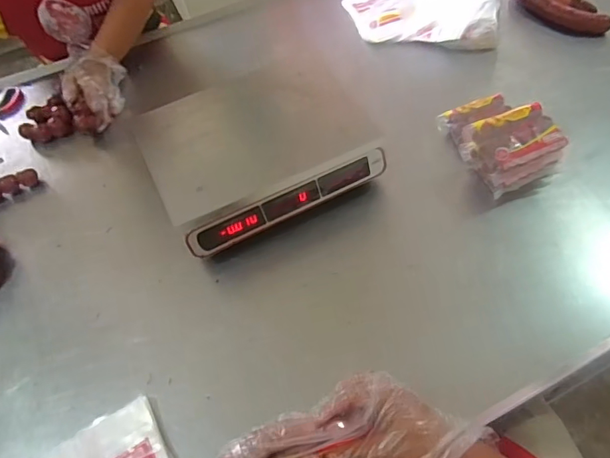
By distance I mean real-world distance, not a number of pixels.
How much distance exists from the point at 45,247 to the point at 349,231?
1.669ft

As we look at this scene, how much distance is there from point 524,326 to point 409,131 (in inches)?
16.27

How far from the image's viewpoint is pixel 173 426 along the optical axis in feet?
2.047

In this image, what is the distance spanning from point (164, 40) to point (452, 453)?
3.562ft

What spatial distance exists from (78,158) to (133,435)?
555 millimetres

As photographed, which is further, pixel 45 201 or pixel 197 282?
pixel 45 201

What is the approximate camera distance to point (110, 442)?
626 millimetres

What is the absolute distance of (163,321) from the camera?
717 millimetres

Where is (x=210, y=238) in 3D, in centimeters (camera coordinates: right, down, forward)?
(-13.7, 1.7, 73.2)

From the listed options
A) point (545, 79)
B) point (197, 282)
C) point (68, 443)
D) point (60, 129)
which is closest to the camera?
point (68, 443)

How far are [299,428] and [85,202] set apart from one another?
0.598 meters

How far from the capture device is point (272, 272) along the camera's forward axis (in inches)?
29.32

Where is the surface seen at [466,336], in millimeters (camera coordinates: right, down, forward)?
(243, 161, 651)

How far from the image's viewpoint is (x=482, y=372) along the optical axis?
61.8cm

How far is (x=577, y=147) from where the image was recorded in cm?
78.2

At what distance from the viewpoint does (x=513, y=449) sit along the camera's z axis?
566 millimetres

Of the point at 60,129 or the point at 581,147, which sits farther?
the point at 60,129

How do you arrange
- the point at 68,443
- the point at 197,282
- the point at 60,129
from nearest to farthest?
the point at 68,443
the point at 197,282
the point at 60,129

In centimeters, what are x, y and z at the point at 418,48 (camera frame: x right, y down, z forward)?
(25.2, -38.9, 99.4)

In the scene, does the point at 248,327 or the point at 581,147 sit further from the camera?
the point at 581,147

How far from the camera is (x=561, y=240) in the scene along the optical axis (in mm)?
700

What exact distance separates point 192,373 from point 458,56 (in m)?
0.814

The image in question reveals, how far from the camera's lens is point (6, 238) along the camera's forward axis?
872mm
